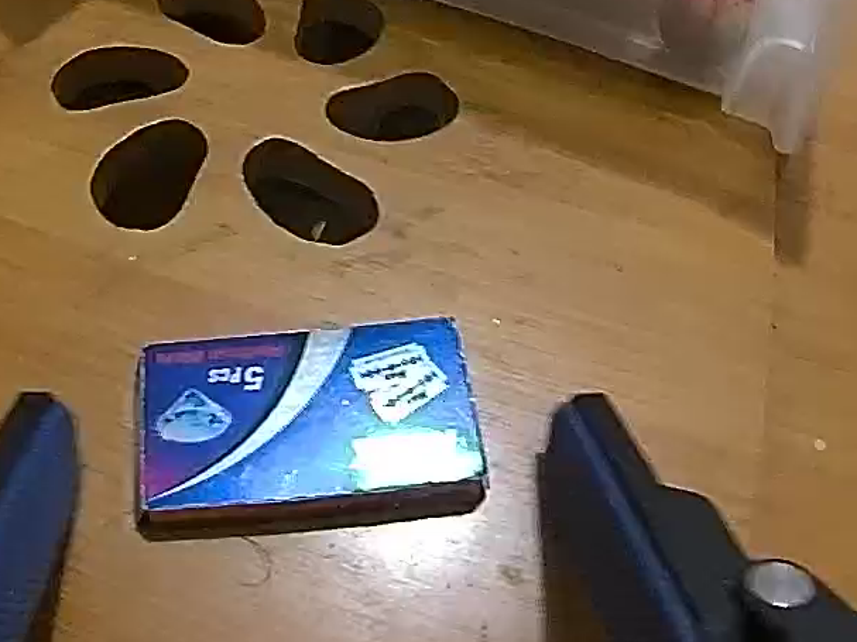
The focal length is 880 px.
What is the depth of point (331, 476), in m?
0.113
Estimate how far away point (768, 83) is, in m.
0.156
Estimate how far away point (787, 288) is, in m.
0.142
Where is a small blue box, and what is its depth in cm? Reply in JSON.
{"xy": [305, 419], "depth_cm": 11.8}
